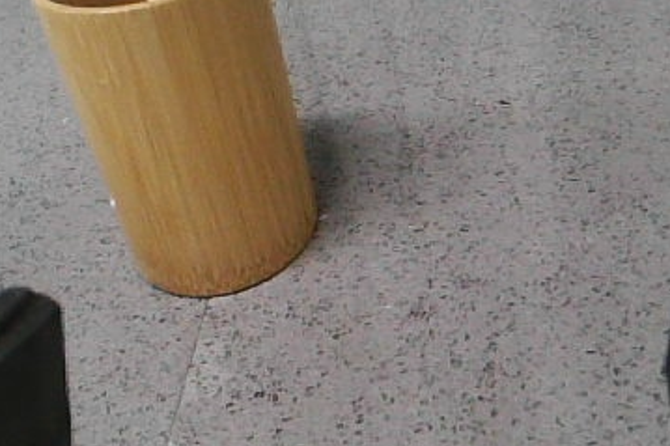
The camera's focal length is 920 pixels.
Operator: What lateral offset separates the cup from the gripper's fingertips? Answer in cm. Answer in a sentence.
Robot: The left/right gap between the gripper fingers and the cup measures 6.1 cm left.
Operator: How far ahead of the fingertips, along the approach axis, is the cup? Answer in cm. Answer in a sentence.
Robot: The fingertips would come level with the cup after a forward move of 19.4 cm.
